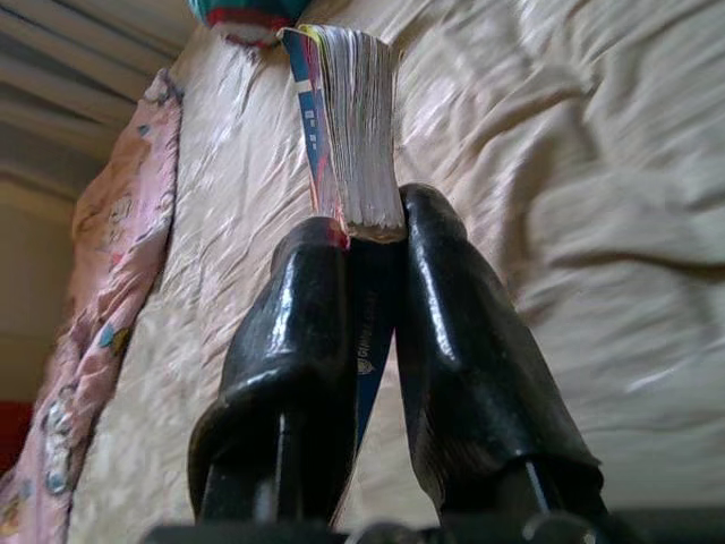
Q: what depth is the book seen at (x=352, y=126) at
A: That's 90 mm.
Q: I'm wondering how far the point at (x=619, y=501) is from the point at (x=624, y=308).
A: It's about 100 mm.
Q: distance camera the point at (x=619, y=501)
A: I'd estimate 224 mm.
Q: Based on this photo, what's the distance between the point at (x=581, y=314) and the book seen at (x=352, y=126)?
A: They're about 232 mm apart.
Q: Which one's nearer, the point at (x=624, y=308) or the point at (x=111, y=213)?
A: The point at (x=624, y=308) is in front.
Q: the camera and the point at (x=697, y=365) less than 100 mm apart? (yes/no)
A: No
